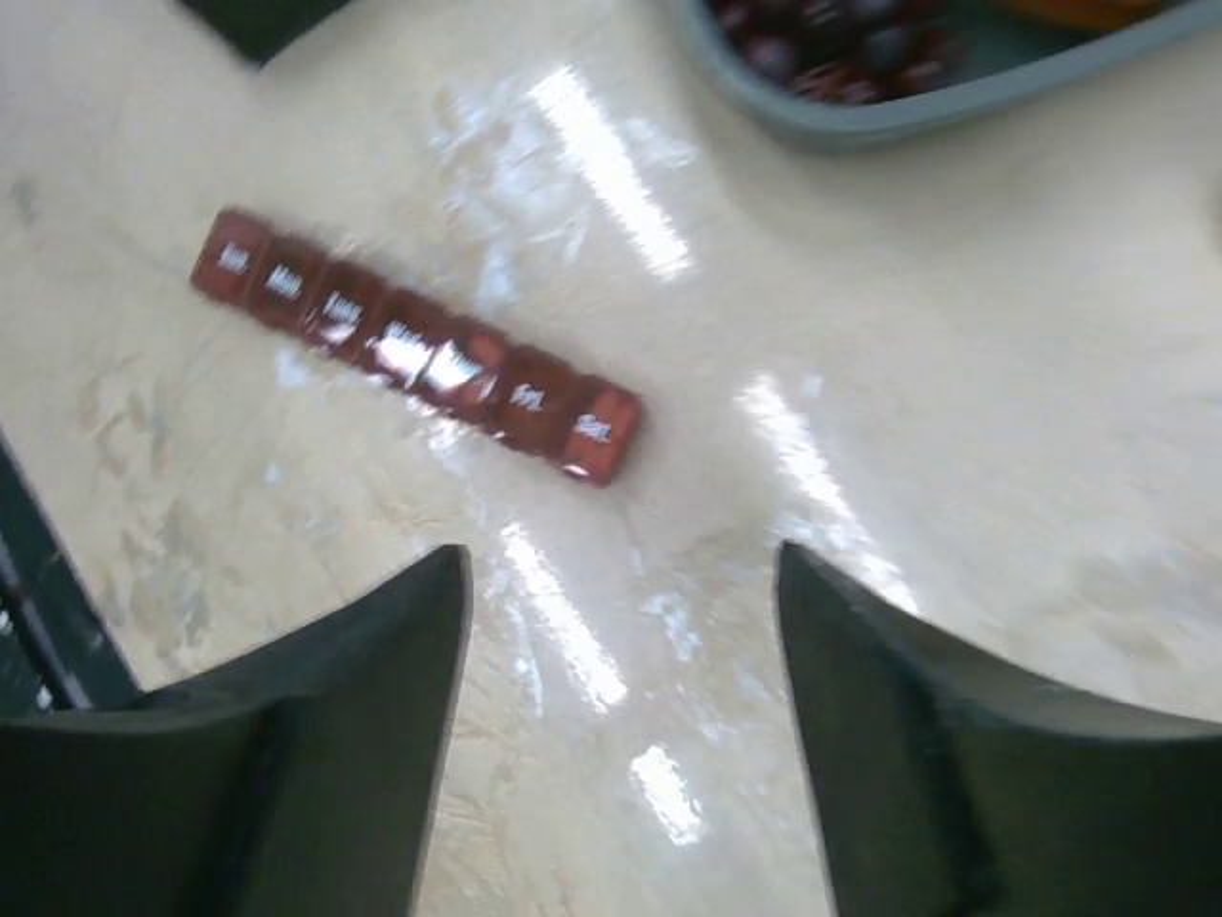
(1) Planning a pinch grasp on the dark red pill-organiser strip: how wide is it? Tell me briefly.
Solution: About 3.8 centimeters.
